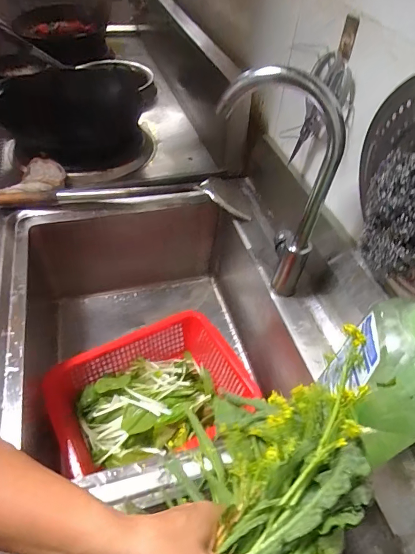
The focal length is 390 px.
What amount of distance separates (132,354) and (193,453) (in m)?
0.34

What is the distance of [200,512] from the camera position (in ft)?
1.07

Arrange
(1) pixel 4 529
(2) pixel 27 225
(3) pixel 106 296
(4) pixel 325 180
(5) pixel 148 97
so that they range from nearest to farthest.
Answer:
(1) pixel 4 529
(4) pixel 325 180
(2) pixel 27 225
(3) pixel 106 296
(5) pixel 148 97

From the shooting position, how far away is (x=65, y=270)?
0.96 metres

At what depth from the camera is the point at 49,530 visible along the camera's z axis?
0.928 ft

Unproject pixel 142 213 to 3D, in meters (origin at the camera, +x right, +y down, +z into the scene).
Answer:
(-0.143, -0.141, 0.854)

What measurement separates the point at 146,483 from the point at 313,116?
594 mm

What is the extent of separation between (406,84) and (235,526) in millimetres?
496

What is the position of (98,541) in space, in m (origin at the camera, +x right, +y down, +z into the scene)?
(-0.080, 0.195, 0.286)

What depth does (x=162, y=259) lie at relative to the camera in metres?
1.00

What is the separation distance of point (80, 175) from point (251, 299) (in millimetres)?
540

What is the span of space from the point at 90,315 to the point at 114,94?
67.7cm

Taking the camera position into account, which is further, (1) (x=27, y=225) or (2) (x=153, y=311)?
(2) (x=153, y=311)

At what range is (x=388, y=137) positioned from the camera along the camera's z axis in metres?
0.50

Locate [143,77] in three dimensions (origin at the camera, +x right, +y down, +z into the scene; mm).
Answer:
(-200, -625, 1211)

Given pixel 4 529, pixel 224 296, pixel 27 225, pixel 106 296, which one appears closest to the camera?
pixel 4 529

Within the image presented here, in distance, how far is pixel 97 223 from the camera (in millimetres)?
853

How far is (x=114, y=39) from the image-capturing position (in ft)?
5.07

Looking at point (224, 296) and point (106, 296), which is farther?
point (224, 296)

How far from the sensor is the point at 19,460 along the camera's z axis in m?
0.30

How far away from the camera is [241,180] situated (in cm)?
90.0

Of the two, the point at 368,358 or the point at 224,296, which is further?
the point at 224,296

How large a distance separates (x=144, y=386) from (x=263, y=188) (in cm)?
59.7
